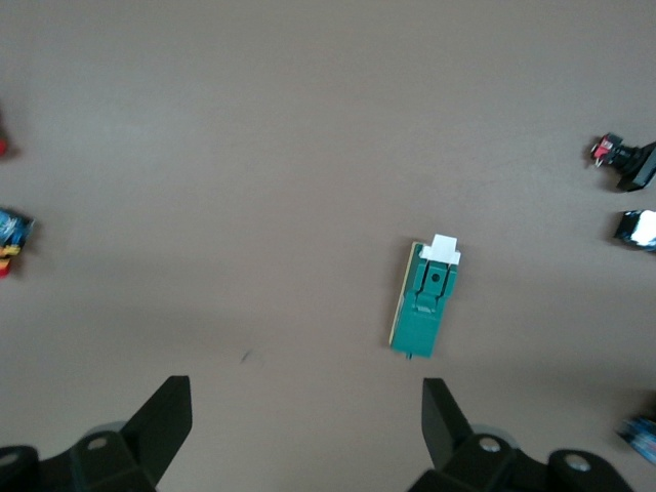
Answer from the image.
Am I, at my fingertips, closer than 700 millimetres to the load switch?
yes
